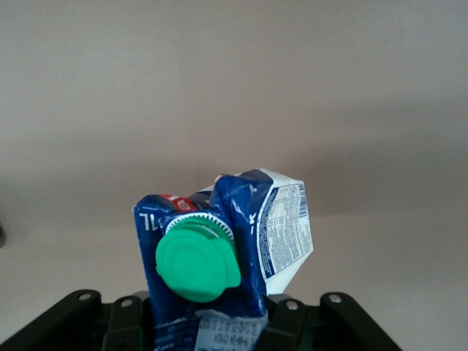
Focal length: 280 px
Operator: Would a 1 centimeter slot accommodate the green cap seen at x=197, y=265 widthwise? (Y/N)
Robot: N
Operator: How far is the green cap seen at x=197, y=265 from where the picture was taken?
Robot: 10.0 centimeters
